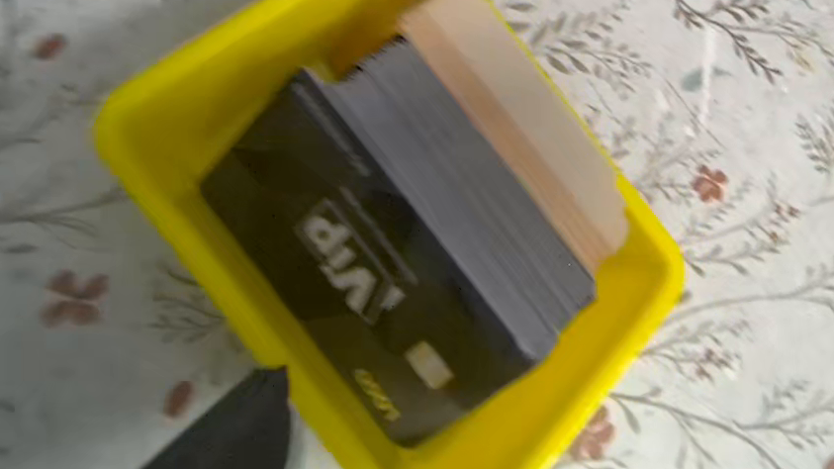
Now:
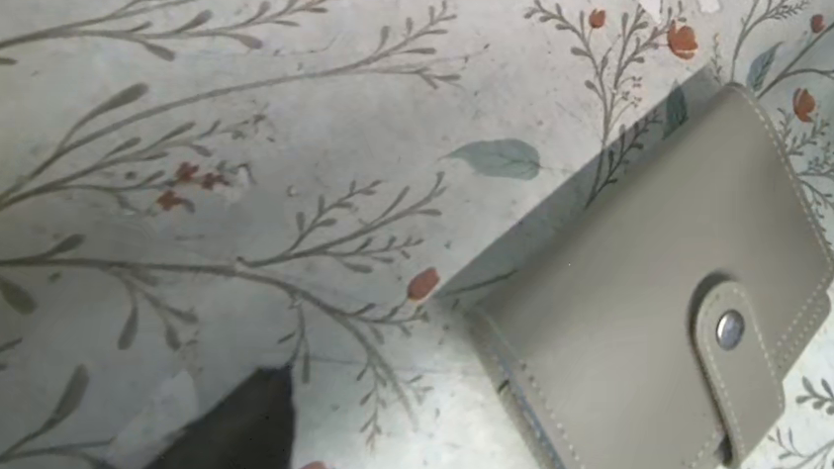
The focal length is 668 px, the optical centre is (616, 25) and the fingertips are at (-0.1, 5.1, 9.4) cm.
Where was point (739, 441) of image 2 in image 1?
out of view
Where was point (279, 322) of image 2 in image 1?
out of view
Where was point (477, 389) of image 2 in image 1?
out of view
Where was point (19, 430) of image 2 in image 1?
out of view
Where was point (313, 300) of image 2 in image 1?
[772, 462]
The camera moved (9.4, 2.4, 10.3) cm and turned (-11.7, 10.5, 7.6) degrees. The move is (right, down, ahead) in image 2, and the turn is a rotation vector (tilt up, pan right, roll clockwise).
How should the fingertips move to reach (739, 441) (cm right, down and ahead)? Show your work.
Same point in image 1: out of view, so can't triangulate
Estimated depth ≈ 18.5 cm
Right of the camera ≈ 3.4 cm
Down from the camera ≈ 10.8 cm
Offset = (right, down, depth) − fingertips = (3.4, 10.8, 18.5) − (-0.1, 5.1, 9.4) = (3.5, 5.7, 9.1) cm
Would closing now pinch that exact spot? no
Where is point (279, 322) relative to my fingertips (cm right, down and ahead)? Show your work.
Same point in image 1: out of view, so can't triangulate
Estimated depth ≈ 15.1 cm
Right of the camera ≈ -7.7 cm
Down from the camera ≈ 6.3 cm
Offset = (right, down, depth) − fingertips = (-7.7, 6.3, 15.1) − (-0.1, 5.1, 9.4) = (-7.6, 1.2, 5.7) cm
Would closing now pinch that exact spot? no
